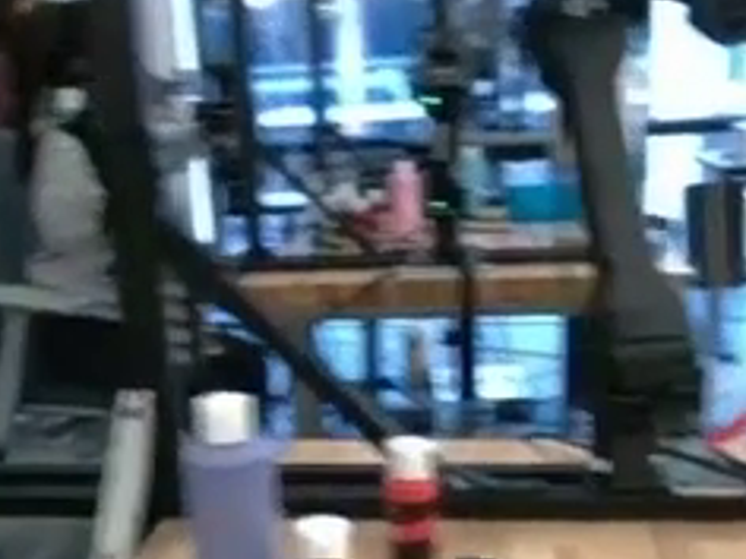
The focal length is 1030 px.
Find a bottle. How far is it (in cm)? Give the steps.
Pixel: (226, 456)
Endpoints: (190, 518), (282, 514)
Size in pixels = sqrt((282 - 190)^2 + (518 - 514)^2) = 92 px
True size ≈ 5.0 cm
Depth = focal length * true size / size in pixels = 1030 * 5.0 / 92 = 56.0 cm
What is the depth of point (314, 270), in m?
1.884
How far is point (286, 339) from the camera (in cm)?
76.9
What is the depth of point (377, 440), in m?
0.783
